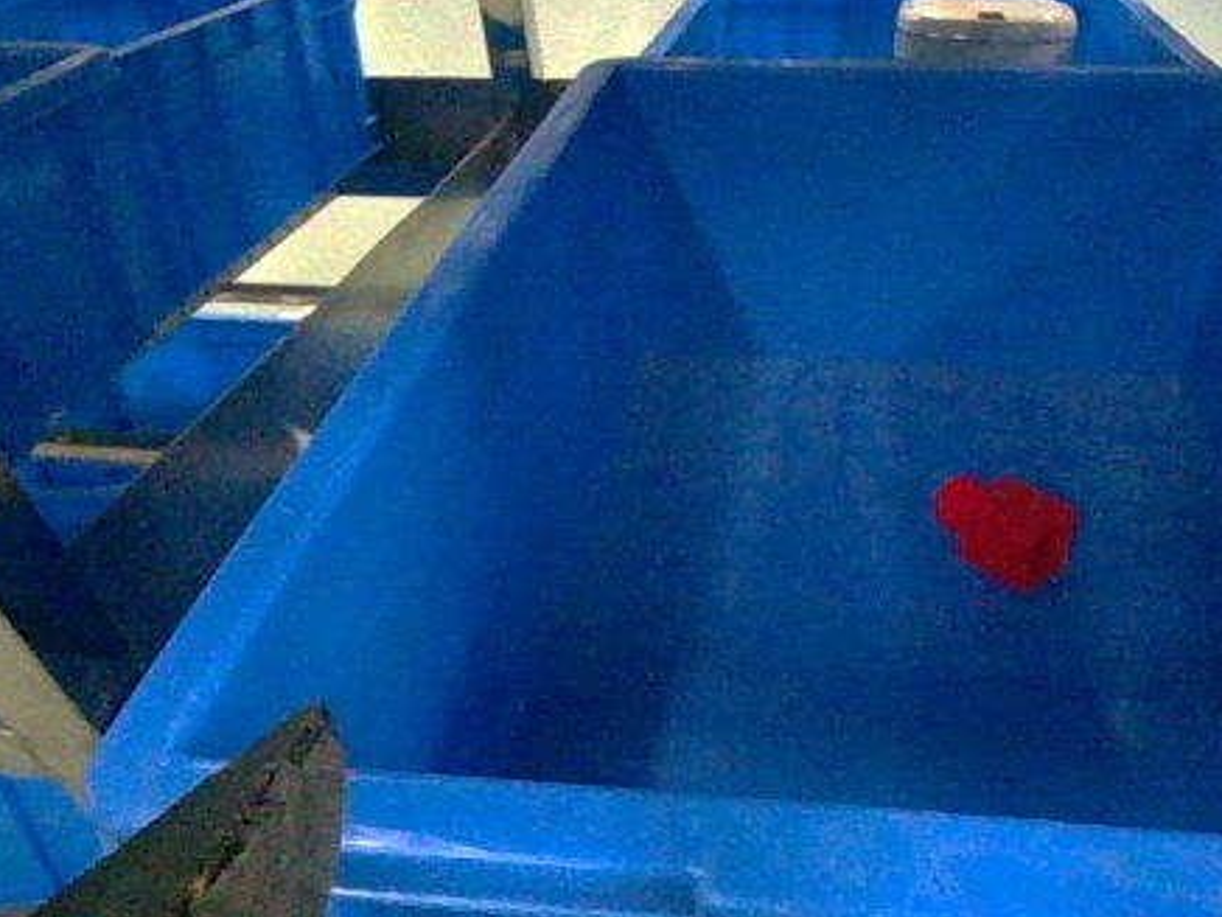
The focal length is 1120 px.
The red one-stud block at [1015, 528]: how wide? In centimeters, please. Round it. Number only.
4
